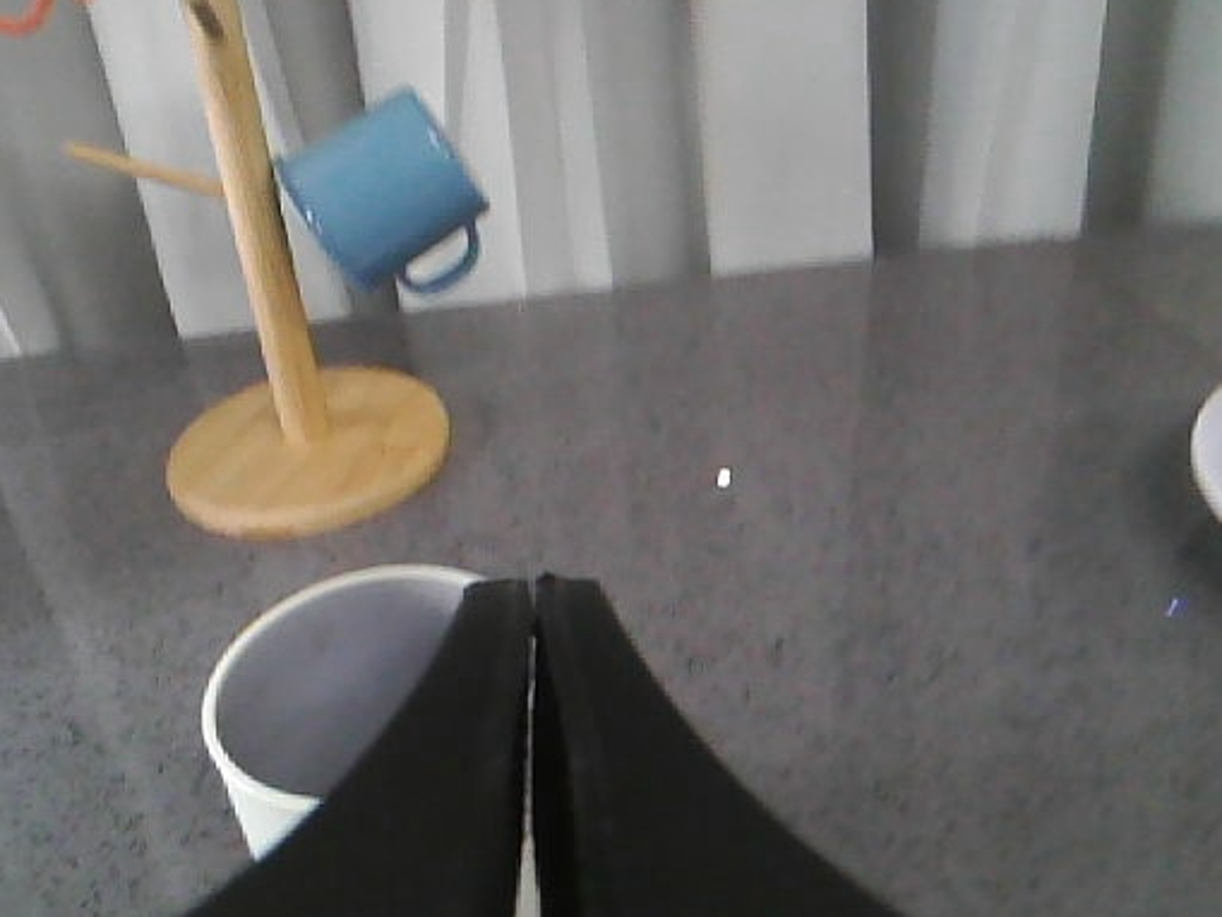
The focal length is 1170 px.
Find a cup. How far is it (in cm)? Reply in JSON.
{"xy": [382, 190], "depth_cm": 47.2}
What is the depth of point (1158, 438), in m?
0.497
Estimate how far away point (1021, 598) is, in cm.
42.4
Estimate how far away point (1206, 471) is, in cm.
41.9
